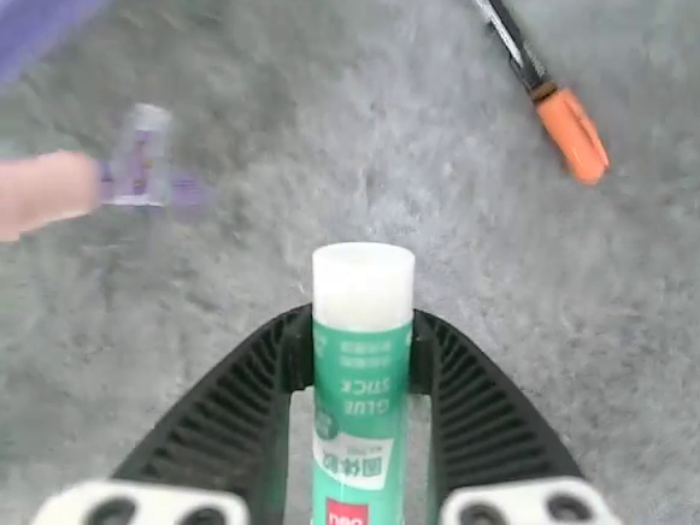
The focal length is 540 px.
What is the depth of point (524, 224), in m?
0.25
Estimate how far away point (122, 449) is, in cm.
26.3
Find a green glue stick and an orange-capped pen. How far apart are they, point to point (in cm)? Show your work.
Green glue stick: pixel (363, 278), depth ≈ 11.2 cm
Orange-capped pen: pixel (566, 121), depth ≈ 23.3 cm
Difference across the image ≈ 9.9 cm
Depth difference = 23.3 − 11.2 = 12.1 cm
Straight-line distance = √(difference across the image² + depth difference²) = √(9.9² + 12.1²) = 15.6 cm
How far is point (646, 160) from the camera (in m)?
0.24
